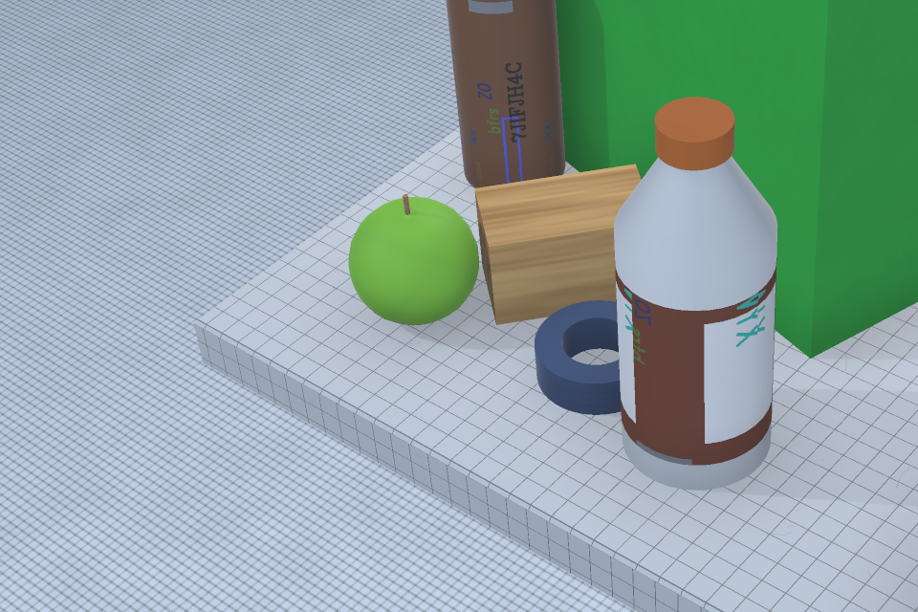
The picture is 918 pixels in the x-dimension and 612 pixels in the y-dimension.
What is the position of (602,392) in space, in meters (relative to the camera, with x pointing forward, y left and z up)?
(0.807, -0.063, -0.038)

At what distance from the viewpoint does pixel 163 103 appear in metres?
2.301

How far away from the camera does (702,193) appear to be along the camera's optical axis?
2.278ft

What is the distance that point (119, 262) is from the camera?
2060 millimetres

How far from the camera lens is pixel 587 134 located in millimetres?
930

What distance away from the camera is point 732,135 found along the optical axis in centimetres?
69.0

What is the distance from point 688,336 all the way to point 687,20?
0.162m

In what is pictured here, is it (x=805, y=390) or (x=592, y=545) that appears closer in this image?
(x=592, y=545)

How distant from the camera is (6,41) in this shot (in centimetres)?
245.0

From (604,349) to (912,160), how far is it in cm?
16.3

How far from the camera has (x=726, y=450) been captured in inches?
30.01

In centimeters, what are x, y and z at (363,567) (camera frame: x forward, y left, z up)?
(167.9, 8.7, -24.0)

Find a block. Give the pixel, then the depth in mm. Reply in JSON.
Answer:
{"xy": [551, 240], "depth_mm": 840}

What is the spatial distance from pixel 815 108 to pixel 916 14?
55mm

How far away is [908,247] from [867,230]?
34 mm

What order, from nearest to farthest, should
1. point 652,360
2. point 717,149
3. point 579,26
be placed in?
point 717,149 → point 652,360 → point 579,26

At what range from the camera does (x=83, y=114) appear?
2.298 m

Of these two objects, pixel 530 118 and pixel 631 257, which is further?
pixel 530 118
